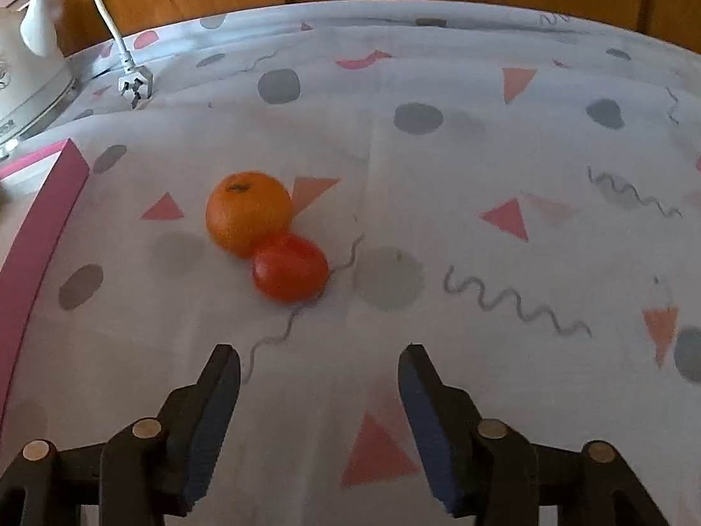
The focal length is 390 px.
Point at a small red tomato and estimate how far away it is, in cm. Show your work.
Location: (289, 265)
Edge pixels: (254, 253), (324, 284)
Size in pixels = √((324 - 254)² + (284 - 253)²) = 77 px
Physical size ≈ 3.0 cm
Distance = focal length × physical size / size in pixels = 390 × 3.0 / 77 = 15.2 cm
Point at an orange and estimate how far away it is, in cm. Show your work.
Location: (250, 208)
Edge pixels: (210, 236), (283, 185)
Size in pixels = √((283 - 210)² + (236 - 185)²) = 89 px
Physical size ≈ 3.9 cm
Distance = focal length × physical size / size in pixels = 390 × 3.9 / 89 = 17.1 cm
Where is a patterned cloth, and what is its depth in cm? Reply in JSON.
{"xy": [606, 254], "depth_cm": 15.0}
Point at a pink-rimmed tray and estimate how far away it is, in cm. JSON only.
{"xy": [28, 191], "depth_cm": 25.3}
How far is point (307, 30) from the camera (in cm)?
32.7
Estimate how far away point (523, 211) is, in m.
0.17
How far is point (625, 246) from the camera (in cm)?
15.0
